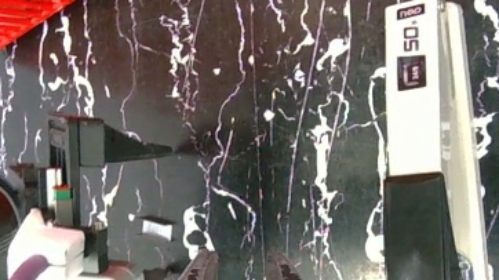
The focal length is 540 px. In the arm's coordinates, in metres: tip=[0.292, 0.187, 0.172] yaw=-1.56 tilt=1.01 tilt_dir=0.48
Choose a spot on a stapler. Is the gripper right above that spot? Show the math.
Stapler: pixel (433, 211)
Going straight down, the gripper lands at: (383, 238)
Error right in the image: about 0.021 m
Error up in the image: about 0.012 m
Image right, in the arm's axes = (cos(yaw), sin(yaw)) = (cos(-1.56), sin(-1.56)) = (0.011, -1.000)
Image up, in the arm's axes = (-sin(yaw), cos(yaw)) = (1.000, 0.011)
Move = error right * image right + error up * image up = 0.021 * (0.011, -1.000) + 0.012 * (1.000, 0.011) = (0.012, -0.021) m
New position = tip + move = (0.292, 0.187) + (0.012, -0.021) = (0.304, 0.166) m
Length of the move = sqrt(0.012^2 + (-0.021)^2) = 0.024 m
Lined up (within 0.02 m)? 0.024 >= 0.02, so no
